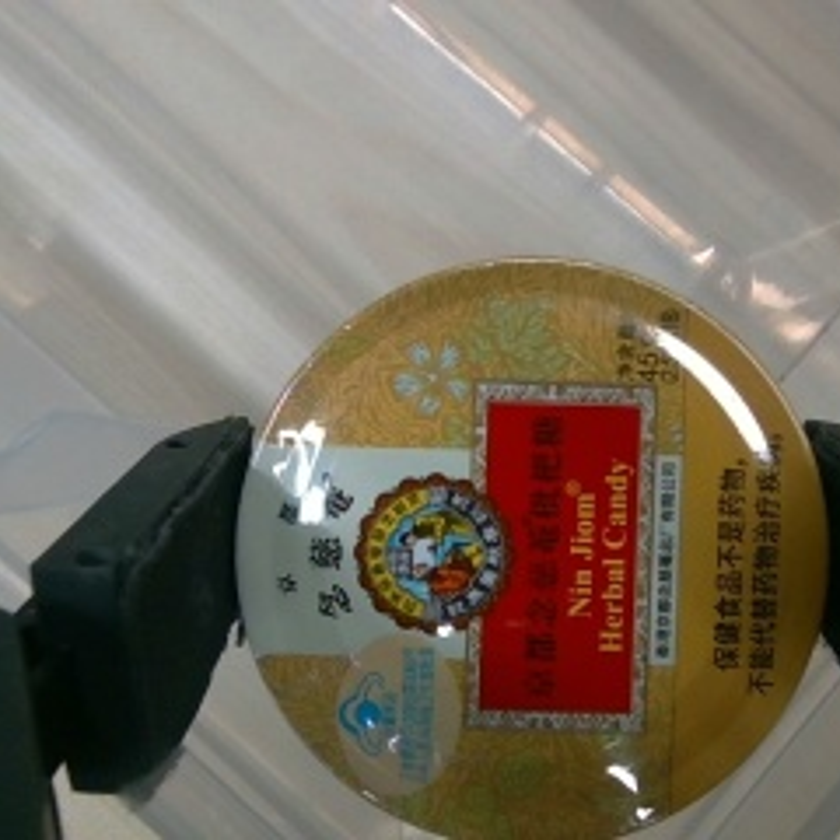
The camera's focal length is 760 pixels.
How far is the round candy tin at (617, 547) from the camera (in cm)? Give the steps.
Real size ≈ 6.0 cm
Opposite edges: (239, 547), (824, 547)
Apparent size = 824 - 239 = 585 px
Depth = focal length * real size / apparent size = 760 * 6.0 / 585 = 7.8 cm
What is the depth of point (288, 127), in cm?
18.9
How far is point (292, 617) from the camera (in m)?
0.077
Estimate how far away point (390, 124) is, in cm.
19.1
